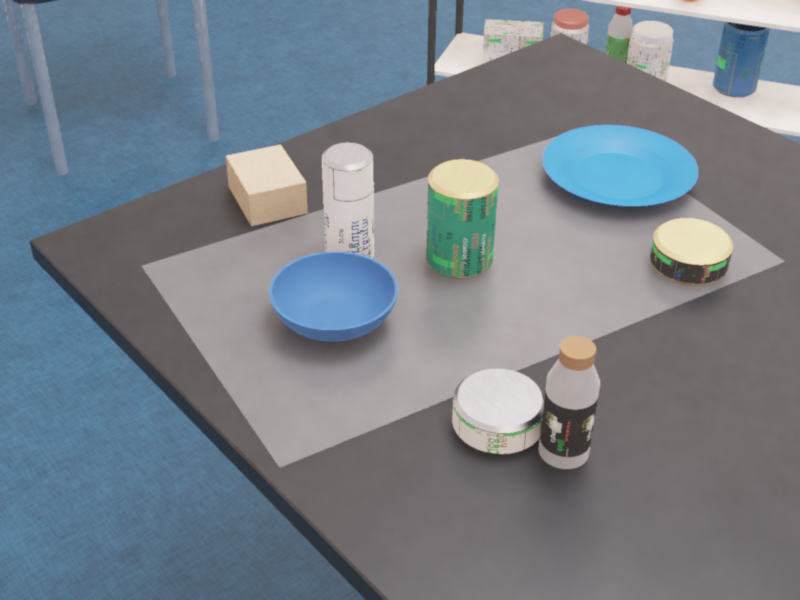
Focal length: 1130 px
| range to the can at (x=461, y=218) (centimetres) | 117 |
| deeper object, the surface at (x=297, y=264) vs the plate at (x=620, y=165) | plate at (x=620, y=165) |
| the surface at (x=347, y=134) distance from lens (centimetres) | 147 |
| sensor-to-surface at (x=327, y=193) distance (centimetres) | 118 |
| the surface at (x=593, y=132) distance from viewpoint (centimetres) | 144 |
